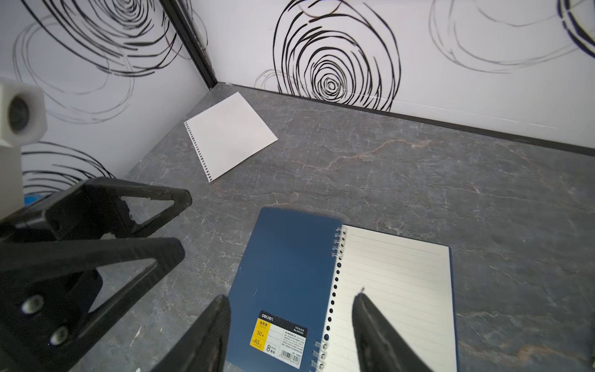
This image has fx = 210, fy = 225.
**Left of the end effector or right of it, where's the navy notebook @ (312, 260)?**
right

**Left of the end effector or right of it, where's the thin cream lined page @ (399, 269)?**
right

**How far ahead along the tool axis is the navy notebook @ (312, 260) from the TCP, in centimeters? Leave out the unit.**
17.4

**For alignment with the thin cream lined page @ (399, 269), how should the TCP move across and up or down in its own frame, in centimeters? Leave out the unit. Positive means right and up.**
(14.8, -13.7)

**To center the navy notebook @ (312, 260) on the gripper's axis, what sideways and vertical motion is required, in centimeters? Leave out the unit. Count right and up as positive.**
(3.1, -15.0)

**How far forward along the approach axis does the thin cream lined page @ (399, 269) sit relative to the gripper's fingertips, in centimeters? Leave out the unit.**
14.7

